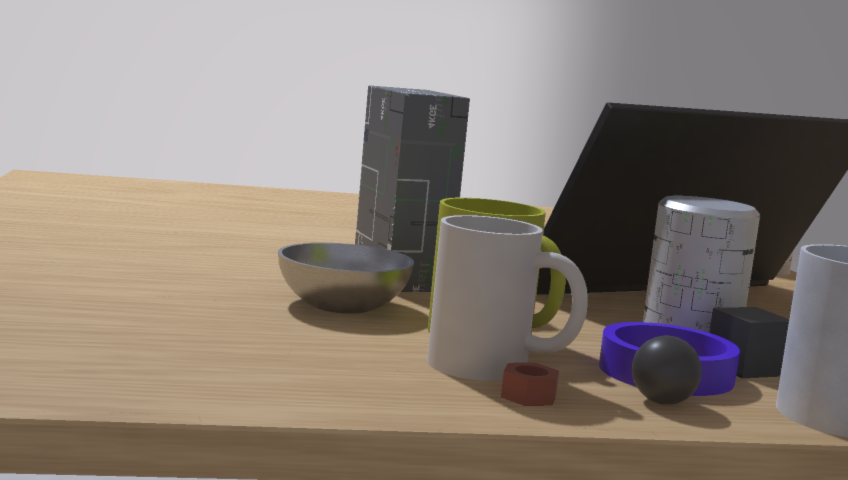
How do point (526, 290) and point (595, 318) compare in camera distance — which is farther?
point (595, 318)

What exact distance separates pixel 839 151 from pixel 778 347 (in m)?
0.303

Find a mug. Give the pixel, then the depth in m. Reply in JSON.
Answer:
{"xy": [493, 297], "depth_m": 0.683}

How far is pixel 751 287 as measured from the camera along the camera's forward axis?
107.6 cm

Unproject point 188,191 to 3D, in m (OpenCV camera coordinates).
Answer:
(-0.291, -0.060, 1.341)

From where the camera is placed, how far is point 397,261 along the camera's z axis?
2.860 ft

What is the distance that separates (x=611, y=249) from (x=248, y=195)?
0.560 m

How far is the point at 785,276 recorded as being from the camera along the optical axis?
1153 millimetres

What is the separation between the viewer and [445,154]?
90.3 centimetres

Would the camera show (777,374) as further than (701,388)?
Yes

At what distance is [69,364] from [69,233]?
0.404 metres

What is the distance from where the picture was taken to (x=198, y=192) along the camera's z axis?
1341 millimetres

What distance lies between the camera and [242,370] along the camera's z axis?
0.667m

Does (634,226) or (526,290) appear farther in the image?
(634,226)

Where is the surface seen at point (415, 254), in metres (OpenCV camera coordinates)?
(-0.007, 0.012, 0.911)

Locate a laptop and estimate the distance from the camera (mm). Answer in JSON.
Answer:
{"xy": [696, 164], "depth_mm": 919}

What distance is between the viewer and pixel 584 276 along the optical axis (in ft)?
3.161

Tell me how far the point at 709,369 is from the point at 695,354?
40 mm

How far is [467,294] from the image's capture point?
0.685 m
